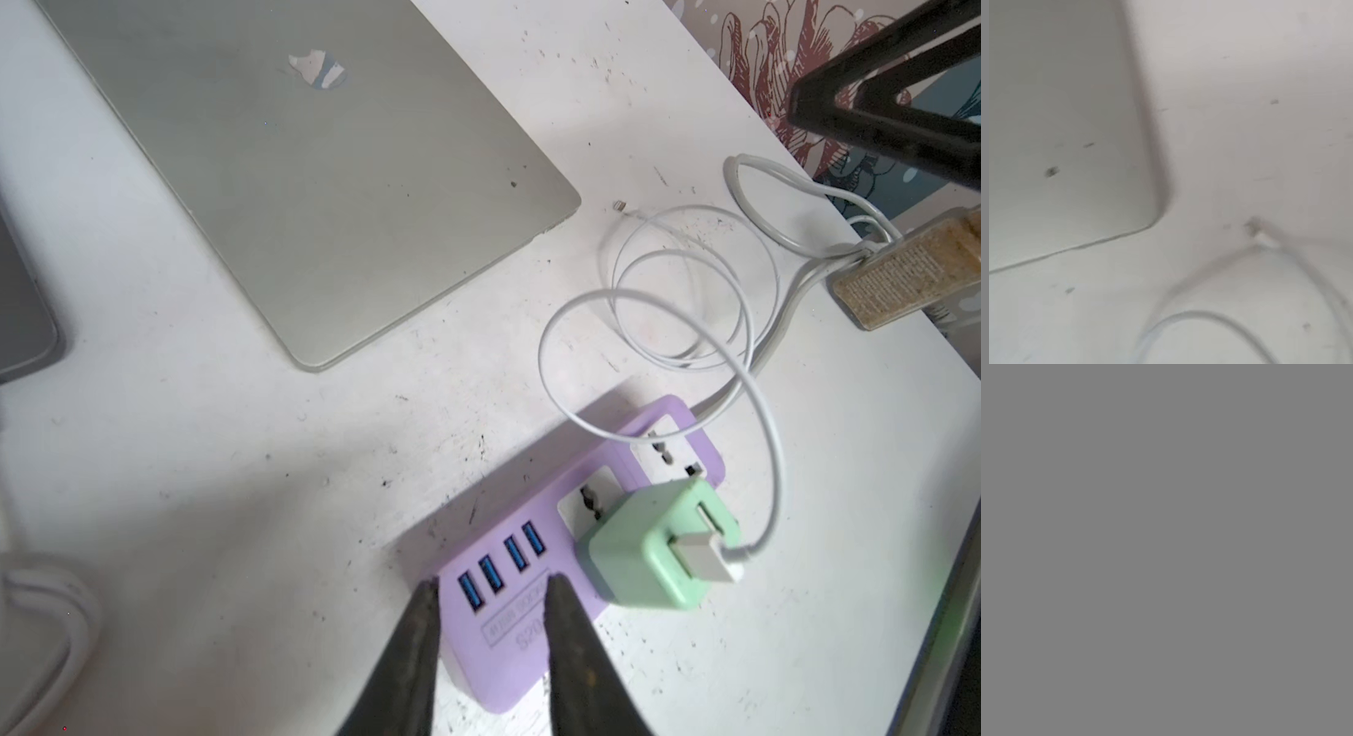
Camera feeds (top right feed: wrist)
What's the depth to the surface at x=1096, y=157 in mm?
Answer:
239 mm.
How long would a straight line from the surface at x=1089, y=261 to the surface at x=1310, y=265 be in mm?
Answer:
103 mm.
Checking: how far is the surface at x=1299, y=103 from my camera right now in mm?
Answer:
253 mm.
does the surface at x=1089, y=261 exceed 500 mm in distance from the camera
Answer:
Nope.
